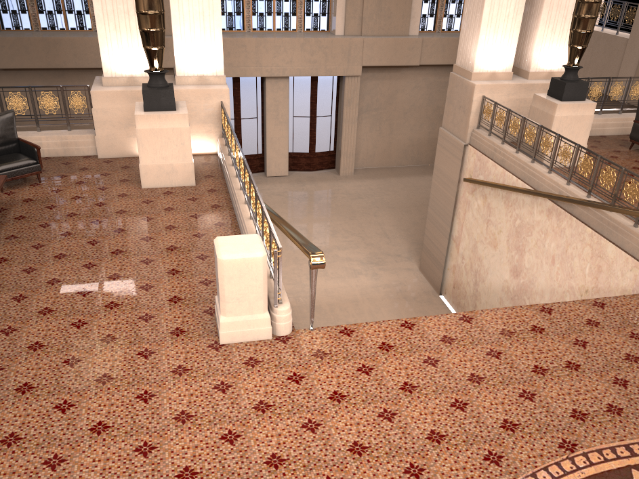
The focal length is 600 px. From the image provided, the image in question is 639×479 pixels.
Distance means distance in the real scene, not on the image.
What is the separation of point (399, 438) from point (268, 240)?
2230 mm

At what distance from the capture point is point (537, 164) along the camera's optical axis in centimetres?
866

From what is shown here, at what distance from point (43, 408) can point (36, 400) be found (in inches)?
4.9

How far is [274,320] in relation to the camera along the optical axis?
5.04 metres

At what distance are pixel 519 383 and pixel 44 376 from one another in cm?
369

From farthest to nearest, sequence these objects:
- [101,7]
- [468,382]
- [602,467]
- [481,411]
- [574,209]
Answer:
[101,7] → [574,209] → [468,382] → [481,411] → [602,467]

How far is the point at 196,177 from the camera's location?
8.43m

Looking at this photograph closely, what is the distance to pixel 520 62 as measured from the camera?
419 inches

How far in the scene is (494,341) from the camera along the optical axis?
16.8ft

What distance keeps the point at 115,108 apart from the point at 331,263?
5.54m

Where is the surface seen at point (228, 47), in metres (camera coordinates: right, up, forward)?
(-2.24, 4.67, 15.22)

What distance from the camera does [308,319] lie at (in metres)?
10.7

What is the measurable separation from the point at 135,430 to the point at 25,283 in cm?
248

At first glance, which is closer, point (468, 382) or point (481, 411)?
point (481, 411)

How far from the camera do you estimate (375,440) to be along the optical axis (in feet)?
13.1

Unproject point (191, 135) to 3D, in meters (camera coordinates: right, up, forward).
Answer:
(-1.93, 1.55, 9.20)

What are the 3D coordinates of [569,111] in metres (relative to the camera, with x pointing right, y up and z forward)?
(3.68, 1.87, 9.06)

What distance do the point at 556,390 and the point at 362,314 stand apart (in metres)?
6.43

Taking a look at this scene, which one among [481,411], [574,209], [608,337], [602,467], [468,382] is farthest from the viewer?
[574,209]

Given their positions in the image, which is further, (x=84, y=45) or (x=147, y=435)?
(x=84, y=45)

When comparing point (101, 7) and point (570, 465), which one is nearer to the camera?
point (570, 465)

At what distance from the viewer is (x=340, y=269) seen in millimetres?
12406

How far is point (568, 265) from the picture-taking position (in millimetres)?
7783
